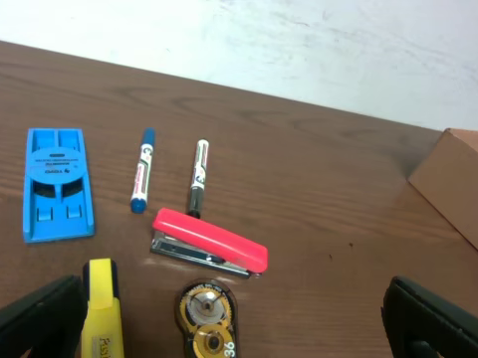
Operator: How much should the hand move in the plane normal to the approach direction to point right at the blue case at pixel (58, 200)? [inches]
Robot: It's 6.0 in left and 2.7 in down.
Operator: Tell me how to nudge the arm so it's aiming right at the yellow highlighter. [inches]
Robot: Move 3.3 in left and 4.3 in down.
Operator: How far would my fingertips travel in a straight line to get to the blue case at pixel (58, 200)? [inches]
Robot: The blue case is 9.5 in away.
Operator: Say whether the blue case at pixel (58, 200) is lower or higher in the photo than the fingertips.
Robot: In the photo, the blue case at pixel (58, 200) appears higher than the fingertips.
